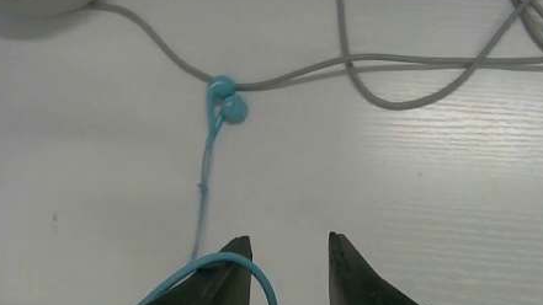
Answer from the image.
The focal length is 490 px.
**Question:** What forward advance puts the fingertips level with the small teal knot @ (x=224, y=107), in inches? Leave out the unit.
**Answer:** 6.5

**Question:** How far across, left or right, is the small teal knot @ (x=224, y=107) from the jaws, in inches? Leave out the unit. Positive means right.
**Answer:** -1.9

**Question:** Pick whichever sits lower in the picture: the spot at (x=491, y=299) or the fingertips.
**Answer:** the spot at (x=491, y=299)

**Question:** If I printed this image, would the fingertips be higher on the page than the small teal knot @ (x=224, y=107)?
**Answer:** no

